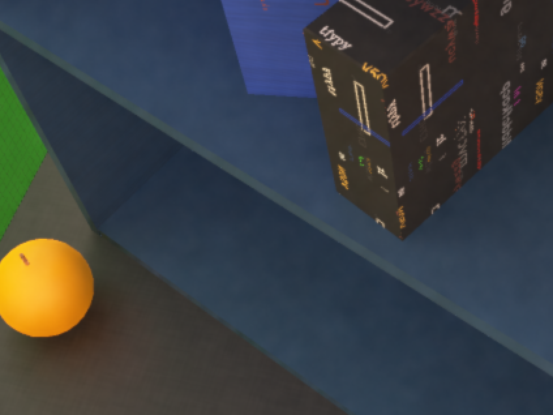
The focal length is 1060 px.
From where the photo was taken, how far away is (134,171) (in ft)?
2.27

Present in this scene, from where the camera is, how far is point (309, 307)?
0.63 meters

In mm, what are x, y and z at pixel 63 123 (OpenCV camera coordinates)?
(-124, -49, 619)

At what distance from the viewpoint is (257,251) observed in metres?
0.66

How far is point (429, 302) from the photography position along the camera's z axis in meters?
0.62

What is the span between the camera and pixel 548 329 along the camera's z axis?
14.81 inches

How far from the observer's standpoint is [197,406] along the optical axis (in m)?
0.62

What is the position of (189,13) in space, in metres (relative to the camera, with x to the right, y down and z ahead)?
(-0.041, -0.091, 0.500)

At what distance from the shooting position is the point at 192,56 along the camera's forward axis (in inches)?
19.04

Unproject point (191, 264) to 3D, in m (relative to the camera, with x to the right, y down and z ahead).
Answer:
(-0.053, 0.035, 0.664)

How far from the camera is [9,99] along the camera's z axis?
46.23 inches

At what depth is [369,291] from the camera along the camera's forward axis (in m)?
0.63
